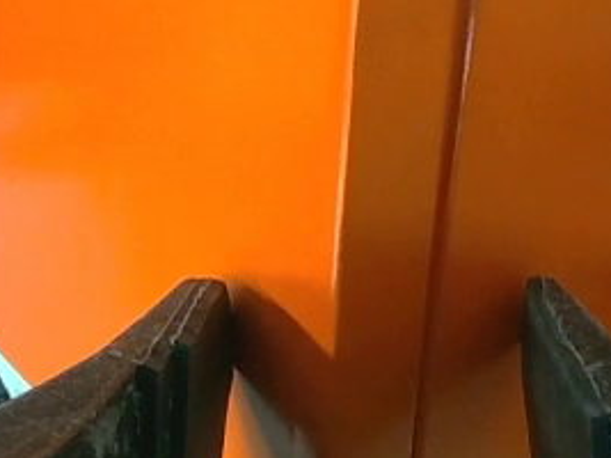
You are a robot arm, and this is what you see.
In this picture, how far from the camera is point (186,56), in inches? 6.2
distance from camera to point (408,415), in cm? 13.6
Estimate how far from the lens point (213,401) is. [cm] 14.1
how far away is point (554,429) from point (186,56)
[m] 0.088
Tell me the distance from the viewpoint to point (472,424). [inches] 5.7
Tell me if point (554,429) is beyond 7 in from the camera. nope
